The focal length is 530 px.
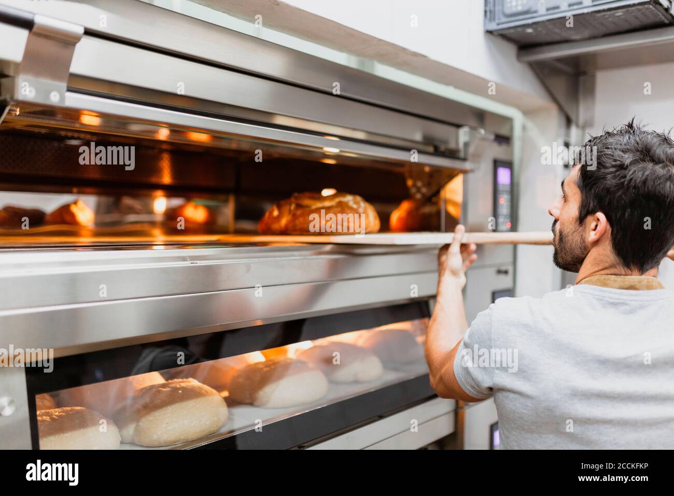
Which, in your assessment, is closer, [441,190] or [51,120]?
[51,120]

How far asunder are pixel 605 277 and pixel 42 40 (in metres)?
0.89

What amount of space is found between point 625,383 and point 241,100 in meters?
0.79

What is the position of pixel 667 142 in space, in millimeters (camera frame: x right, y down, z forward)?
(511, -162, 826)

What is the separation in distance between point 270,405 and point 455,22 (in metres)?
1.02

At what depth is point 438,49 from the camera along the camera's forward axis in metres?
1.29

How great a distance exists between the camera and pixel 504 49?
152 cm

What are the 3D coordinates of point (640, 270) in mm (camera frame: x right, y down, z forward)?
(483, 36, 852)

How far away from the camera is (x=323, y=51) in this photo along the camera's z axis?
121 cm

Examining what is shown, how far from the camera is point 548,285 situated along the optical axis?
6.07 ft

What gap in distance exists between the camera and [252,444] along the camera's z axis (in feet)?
3.34

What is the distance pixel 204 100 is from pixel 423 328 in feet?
2.83

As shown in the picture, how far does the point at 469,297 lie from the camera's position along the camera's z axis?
1.63 metres

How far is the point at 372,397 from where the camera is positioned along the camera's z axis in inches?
49.7

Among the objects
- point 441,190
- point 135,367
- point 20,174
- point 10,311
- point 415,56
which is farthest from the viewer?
point 441,190

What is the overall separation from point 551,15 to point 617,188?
73cm

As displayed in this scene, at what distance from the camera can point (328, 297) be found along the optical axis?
45.9 inches

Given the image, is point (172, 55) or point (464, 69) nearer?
point (172, 55)

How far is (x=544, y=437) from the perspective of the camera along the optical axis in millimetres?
828

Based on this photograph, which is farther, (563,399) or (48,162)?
(48,162)

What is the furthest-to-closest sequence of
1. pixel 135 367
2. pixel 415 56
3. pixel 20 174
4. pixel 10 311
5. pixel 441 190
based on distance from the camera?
1. pixel 441 190
2. pixel 415 56
3. pixel 20 174
4. pixel 135 367
5. pixel 10 311

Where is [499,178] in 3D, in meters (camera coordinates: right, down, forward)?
(0.52, -0.22, 1.73)

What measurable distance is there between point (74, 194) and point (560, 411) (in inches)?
40.9
